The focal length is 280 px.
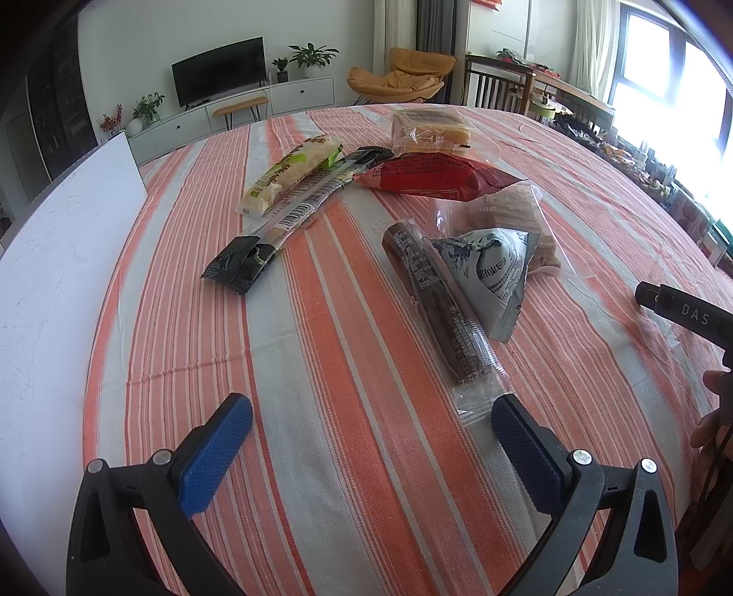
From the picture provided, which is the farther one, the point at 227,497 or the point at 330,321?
the point at 330,321

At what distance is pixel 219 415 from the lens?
0.287 ft

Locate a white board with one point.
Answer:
(60, 257)

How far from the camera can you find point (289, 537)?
0.079 meters

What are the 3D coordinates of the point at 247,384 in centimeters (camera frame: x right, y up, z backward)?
(-5.6, -3.1, -11.7)

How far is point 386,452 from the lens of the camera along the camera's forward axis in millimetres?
101

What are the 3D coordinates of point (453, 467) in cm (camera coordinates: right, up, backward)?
(3.3, -6.0, -9.6)

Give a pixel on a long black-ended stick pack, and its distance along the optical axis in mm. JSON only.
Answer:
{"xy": [284, 216], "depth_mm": 172}

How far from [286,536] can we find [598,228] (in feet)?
1.102

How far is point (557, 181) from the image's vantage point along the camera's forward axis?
26.3cm

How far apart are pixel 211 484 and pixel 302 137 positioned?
382 mm

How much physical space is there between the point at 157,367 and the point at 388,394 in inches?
4.85

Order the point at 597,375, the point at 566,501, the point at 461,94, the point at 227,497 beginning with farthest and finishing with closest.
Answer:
the point at 461,94, the point at 597,375, the point at 227,497, the point at 566,501

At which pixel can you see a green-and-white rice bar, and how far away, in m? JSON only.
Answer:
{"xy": [289, 172], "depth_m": 0.190}

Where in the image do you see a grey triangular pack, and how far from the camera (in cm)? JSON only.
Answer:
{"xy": [495, 271], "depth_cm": 10.9}

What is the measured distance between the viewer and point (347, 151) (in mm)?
275

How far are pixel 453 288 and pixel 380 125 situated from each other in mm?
347

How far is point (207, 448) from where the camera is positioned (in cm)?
7.0

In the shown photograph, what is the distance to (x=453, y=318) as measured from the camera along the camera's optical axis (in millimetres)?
116

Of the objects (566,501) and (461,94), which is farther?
(461,94)

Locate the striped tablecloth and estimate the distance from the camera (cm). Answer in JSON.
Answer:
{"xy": [321, 321], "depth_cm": 13.8}

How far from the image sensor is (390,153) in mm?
253

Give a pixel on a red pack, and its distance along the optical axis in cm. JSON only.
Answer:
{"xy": [431, 177], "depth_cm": 16.5}
